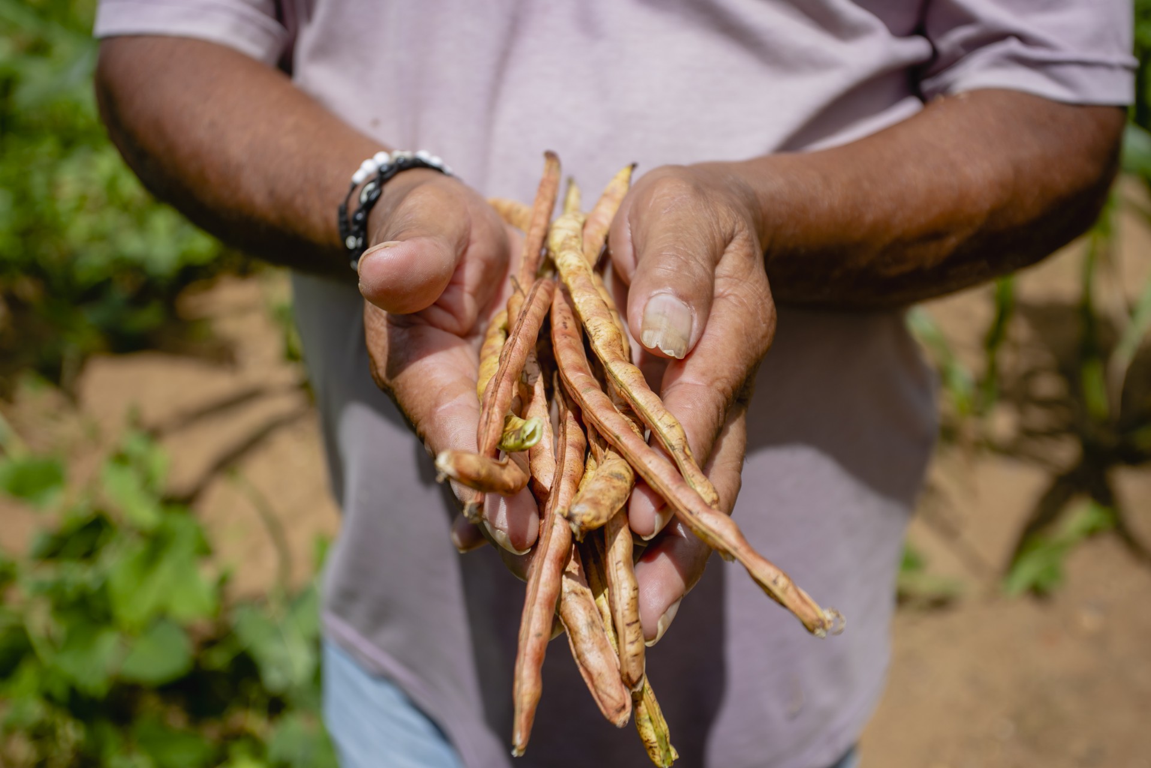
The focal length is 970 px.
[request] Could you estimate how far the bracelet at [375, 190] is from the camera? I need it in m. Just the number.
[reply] 0.518
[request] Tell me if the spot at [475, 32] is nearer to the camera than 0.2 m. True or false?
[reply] False.
